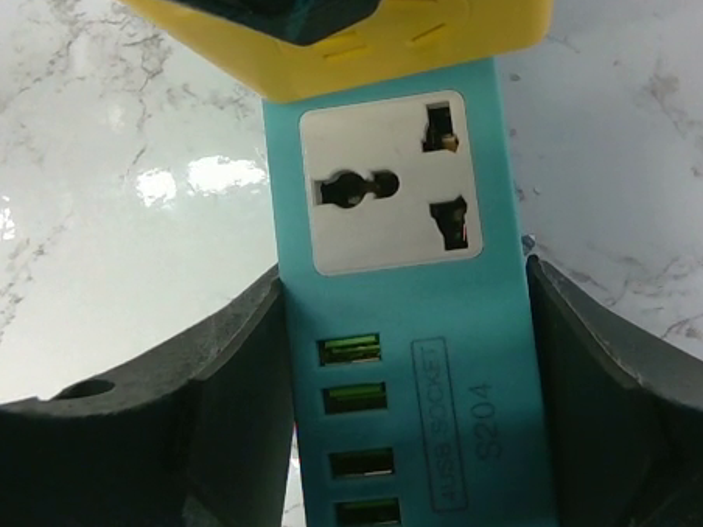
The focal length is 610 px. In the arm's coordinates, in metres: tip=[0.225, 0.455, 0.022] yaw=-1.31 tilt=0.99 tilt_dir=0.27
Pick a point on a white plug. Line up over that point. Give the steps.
White plug: pixel (389, 168)
Where the gripper would land: (418, 277)
Gap right in the image ≈ -0.005 m
Gap up in the image ≈ 0.022 m
Image right, in the arm's axes = (cos(yaw), sin(yaw)) = (cos(-1.31), sin(-1.31)) = (0.258, -0.966)
Image up, in the arm's axes = (-sin(yaw), cos(yaw)) = (0.966, 0.258)
Move = gap right × image right + gap up × image up = -0.005 × (0.258, -0.966) + 0.022 × (0.966, 0.258) = (0.020, 0.011) m
New position = tip + move = (0.225, 0.455) + (0.020, 0.011) = (0.245, 0.466) m
Distance to move = √(0.020² + 0.011²) = 0.023 m
Lined up before moving (within 0.02 m)? 0.023 ≥ 0.02, so no
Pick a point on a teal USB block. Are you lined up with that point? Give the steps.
Teal USB block: pixel (420, 400)
Where the gripper would land: (418, 277)
Gap right in the image ≈ 0.001 m
Gap up in the image ≈ -0.023 m
Image right, in the arm's axes = (cos(yaw), sin(yaw)) = (cos(-1.31), sin(-1.31)) = (0.258, -0.966)
Image up, in the arm's axes = (-sin(yaw), cos(yaw)) = (0.966, 0.258)
Move = gap right × image right + gap up × image up = 0.001 × (0.258, -0.966) + (-0.023) × (0.966, 0.258) = (-0.022, -0.007) m
New position = tip + move = (0.225, 0.455) + (-0.022, -0.007) = (0.203, 0.448) m
Distance to move = √((-0.022)² + (-0.007)²) = 0.023 m
Lined up (within 0.02 m)? 0.023 ≥ 0.02, so no
